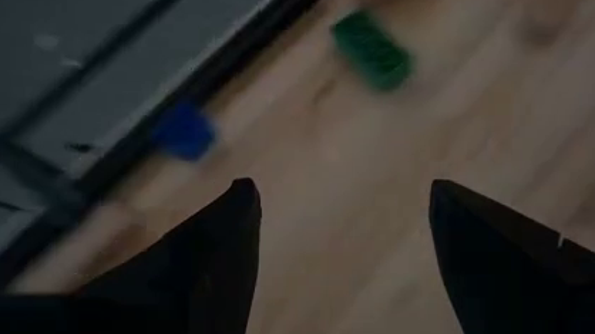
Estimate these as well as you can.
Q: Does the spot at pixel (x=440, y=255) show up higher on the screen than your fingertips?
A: Nope.
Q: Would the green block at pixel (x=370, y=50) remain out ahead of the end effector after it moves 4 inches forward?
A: Yep
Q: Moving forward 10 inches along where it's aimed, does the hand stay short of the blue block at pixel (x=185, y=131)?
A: Nope
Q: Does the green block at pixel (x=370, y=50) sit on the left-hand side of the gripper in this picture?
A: Nope
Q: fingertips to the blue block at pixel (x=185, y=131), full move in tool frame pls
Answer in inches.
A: In the end effector's own frame, reaching the blue block at pixel (x=185, y=131) takes a move of 3.9 inches to the left, 2.4 inches down and 8.3 inches forward.
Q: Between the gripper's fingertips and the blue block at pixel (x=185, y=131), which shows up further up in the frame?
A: In the frame, the blue block at pixel (x=185, y=131) appears further up.
